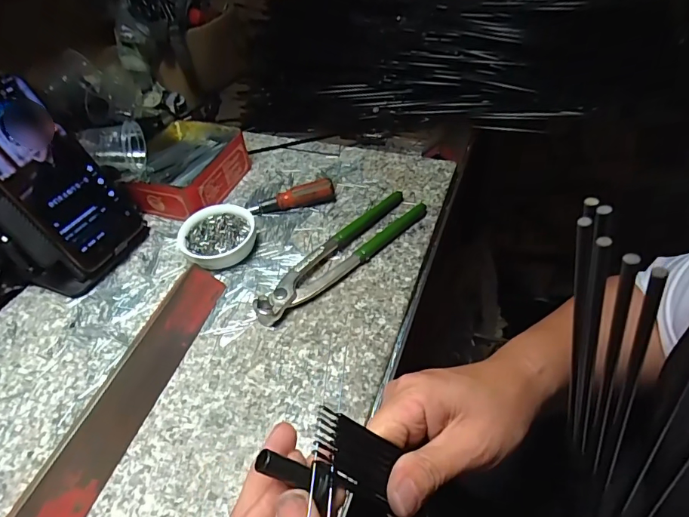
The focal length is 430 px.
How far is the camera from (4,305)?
405mm

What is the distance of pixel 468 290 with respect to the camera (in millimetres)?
912

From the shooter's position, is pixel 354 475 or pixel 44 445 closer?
pixel 354 475

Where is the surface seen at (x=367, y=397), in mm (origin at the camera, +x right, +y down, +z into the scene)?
(16, 100, 314)

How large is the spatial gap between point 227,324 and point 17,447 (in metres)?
0.167

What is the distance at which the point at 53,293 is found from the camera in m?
0.409

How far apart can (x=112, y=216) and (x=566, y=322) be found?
410 millimetres

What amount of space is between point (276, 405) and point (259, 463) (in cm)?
13.0

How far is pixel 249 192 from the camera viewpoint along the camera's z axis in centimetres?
50.2

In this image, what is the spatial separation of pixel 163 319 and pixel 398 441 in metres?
0.216

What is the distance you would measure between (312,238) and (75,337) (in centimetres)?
22.7

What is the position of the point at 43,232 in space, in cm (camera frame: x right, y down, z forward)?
(-26.0, -2.3, 37.2)

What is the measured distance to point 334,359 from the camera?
0.338 m

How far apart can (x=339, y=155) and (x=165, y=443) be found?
36.7cm

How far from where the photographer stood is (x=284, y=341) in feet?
1.156

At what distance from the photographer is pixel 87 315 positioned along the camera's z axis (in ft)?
1.273

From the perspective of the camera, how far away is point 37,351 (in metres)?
0.365

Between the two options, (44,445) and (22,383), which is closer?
(44,445)

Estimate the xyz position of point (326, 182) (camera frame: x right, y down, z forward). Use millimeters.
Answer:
(-19, -81, 461)

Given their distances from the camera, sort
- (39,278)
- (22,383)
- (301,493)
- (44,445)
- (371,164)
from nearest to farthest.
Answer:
(301,493)
(44,445)
(22,383)
(39,278)
(371,164)

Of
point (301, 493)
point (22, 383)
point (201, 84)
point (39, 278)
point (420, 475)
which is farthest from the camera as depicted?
point (201, 84)

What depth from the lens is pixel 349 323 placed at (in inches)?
14.19

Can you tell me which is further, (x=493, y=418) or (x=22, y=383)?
(x=22, y=383)
